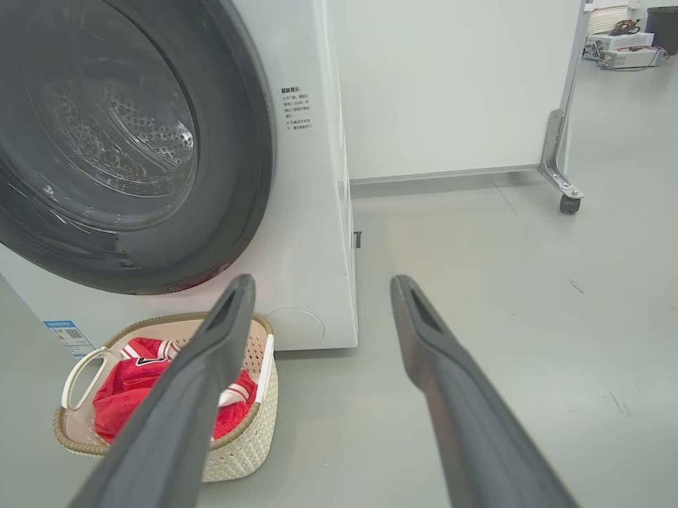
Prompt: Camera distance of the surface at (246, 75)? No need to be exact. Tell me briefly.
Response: It's about 344 millimeters away.

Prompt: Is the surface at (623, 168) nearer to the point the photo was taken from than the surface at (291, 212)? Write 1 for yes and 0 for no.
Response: 0

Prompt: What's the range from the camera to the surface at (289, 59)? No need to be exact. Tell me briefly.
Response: Looks like 370 millimeters.

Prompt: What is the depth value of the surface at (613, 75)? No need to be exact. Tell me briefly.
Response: Depth: 2180 millimeters.

